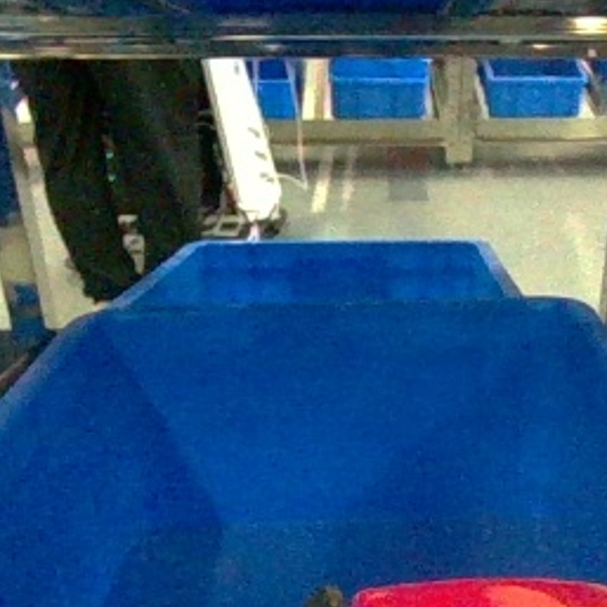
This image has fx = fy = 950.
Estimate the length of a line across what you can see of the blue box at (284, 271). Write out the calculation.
True size ≈ 34.8 cm
Edge pixels: (146, 276), (500, 265)
Apparent size = √((500 − 146)² + (276 − 265)²) = 354 px
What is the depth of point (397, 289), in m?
1.108
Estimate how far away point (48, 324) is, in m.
1.054
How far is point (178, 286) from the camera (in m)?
0.958
